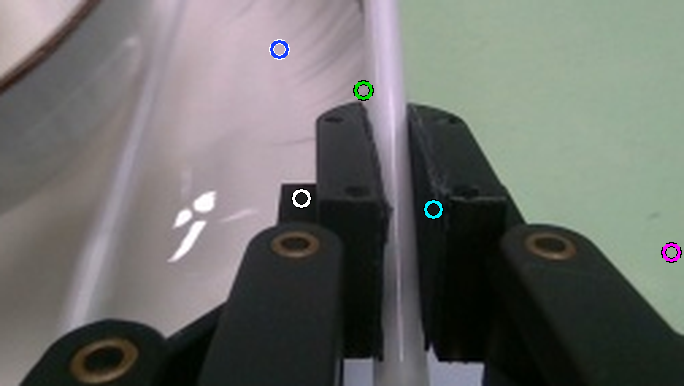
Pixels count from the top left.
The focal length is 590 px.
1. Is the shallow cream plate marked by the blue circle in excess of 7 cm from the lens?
yes
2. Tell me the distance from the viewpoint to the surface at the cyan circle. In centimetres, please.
8 cm
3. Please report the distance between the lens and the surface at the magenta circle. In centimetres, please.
17 cm
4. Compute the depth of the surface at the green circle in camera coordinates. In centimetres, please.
14 cm
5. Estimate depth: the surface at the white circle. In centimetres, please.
9 cm
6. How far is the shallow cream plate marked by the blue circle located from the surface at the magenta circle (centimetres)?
12 cm
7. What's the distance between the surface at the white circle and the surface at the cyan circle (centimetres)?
2 cm
